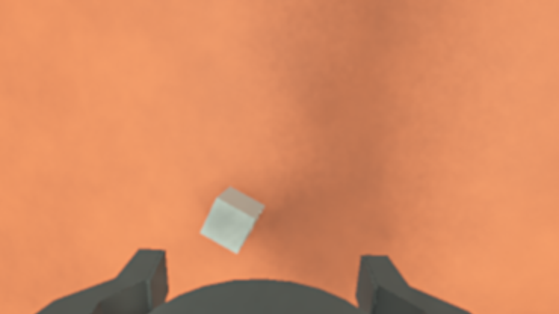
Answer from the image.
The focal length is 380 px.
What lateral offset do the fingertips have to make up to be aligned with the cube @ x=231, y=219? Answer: 2.1 cm to the left
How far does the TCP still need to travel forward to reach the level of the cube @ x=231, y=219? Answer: 9.4 cm
